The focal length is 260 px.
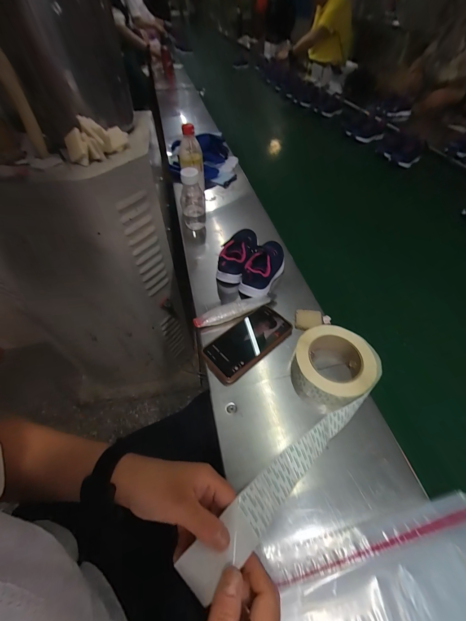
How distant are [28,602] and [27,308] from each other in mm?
697

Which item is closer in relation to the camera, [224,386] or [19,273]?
[224,386]

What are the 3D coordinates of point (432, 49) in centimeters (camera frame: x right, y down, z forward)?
(97.5, -127.6, 125.7)

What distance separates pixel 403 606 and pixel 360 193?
1.112 metres

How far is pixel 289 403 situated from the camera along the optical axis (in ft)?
1.289

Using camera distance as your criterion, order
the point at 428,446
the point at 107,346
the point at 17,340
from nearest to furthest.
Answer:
the point at 428,446 → the point at 107,346 → the point at 17,340

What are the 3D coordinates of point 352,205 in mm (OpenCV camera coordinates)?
(474, -415, 1019)

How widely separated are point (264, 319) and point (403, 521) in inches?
12.63

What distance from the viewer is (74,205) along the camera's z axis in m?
0.475

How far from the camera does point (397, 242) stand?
90.7 cm

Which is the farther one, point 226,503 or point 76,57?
point 76,57

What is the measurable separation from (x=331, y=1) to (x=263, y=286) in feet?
7.355

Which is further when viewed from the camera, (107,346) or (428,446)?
(107,346)

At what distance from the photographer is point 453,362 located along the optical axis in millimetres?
726

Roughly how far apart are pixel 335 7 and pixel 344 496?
8.353ft

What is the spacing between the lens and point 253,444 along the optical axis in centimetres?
35.1

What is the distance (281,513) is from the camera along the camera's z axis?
300 millimetres

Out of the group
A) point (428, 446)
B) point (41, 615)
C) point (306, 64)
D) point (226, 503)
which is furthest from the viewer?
point (306, 64)

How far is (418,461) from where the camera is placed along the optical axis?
0.700 m

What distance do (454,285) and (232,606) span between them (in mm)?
904

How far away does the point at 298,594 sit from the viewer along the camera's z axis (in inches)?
10.32

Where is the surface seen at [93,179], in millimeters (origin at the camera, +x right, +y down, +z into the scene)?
(-250, -234, 461)

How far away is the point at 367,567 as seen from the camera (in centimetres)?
27.3
